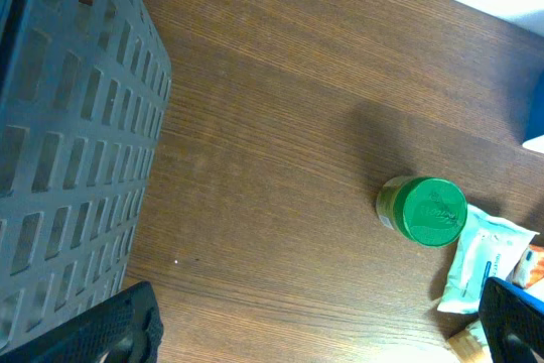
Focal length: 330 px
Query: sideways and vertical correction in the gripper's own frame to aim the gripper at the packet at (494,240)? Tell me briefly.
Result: It's 202 mm to the right and 156 mm down.
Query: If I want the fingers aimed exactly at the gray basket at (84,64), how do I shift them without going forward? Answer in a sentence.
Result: The planar move that aligns the end effector with the gray basket is 115 mm to the left and 55 mm up.
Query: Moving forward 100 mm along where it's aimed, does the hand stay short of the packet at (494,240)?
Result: yes
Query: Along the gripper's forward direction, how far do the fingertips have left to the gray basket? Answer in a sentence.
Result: For the fingertips to be even with the gray basket, the arm must advance 95 mm.
